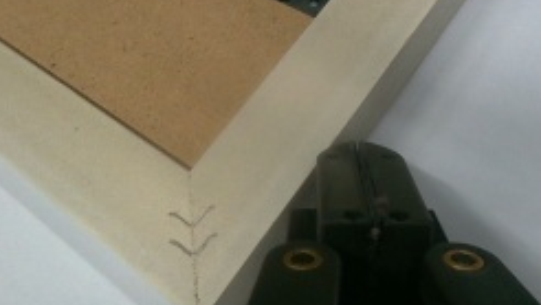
Find out if the spot at <506, 198> is farther than 0.07 m from the camera Answer: yes
How much distance separates the camera from the spot at <440, 299>? Measure in meters. Answer: 0.061 m
Which would the camera see as farther away: the spot at <394, 279> or the spot at <146, 95>? Answer: the spot at <146, 95>
What is the distance between the spot at <93, 20> and the spot at <506, 198>, measured point to point? Measure in meters. Answer: 0.121 m
So how far away from us is the spot at <93, 20> in this picture? Measure in meters. Answer: 0.143 m
Tell me how far into the scene the spot at <205, 95> sits, measured from the camera. Measure in meters. Answer: 0.114 m
From where this photo was taken, how far away is the spot at <58, 108>? Measure in meters. Answer: 0.116 m
